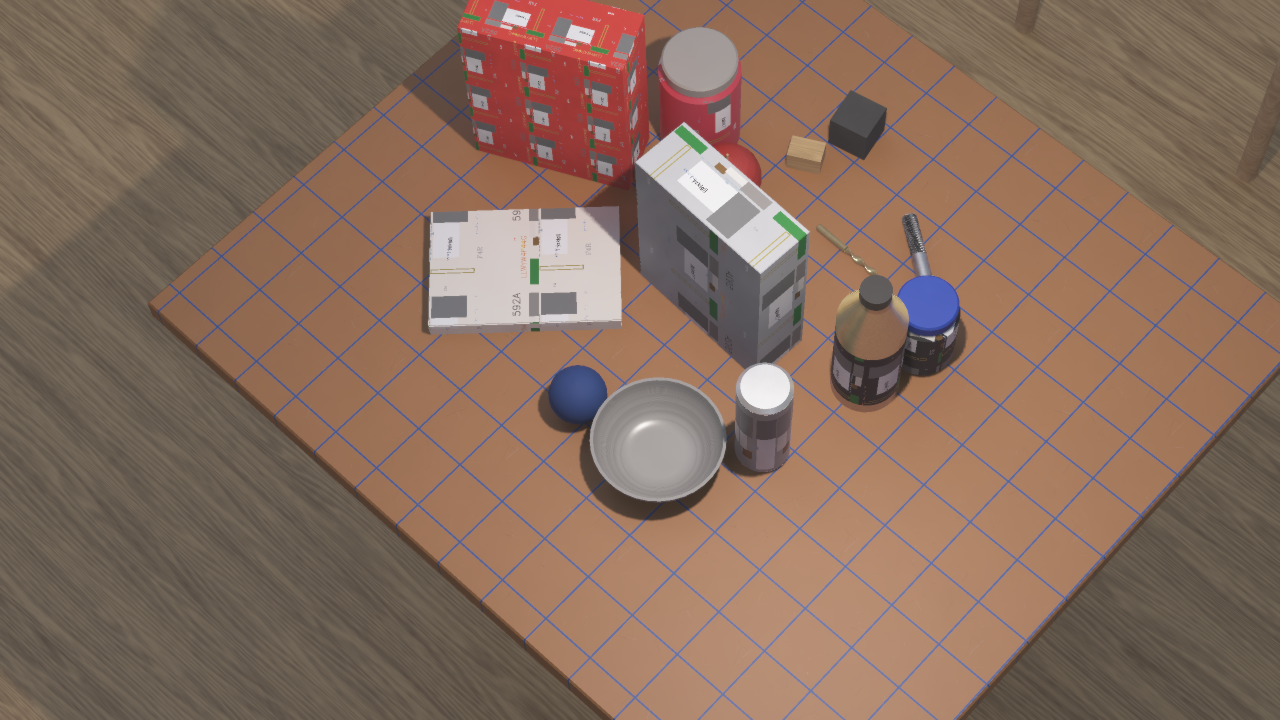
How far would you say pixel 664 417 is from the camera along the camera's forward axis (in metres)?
2.313

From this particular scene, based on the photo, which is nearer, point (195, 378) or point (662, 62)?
point (662, 62)

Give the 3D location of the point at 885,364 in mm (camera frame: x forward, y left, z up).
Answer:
(2232, -228, -4)

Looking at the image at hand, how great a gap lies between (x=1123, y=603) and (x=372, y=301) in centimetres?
114.0

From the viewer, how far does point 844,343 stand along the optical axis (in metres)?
2.217

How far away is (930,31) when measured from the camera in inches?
134.76

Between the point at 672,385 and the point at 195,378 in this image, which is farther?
the point at 195,378

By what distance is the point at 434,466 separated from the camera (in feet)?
7.555

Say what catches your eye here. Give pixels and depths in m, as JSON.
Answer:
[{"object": "book", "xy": [524, 270], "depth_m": 2.378}, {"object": "can", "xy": [763, 416], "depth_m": 2.178}]

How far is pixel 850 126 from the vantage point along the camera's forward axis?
2.416 meters

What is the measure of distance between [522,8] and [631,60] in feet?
0.377

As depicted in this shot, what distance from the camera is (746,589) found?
223.7cm

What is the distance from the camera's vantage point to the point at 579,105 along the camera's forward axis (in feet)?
7.619

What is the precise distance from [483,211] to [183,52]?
117.9 centimetres

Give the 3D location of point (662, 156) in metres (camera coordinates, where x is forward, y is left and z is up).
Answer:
(2.205, -0.021, 0.187)

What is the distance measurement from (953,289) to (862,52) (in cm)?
35.5

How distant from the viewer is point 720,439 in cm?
227.5
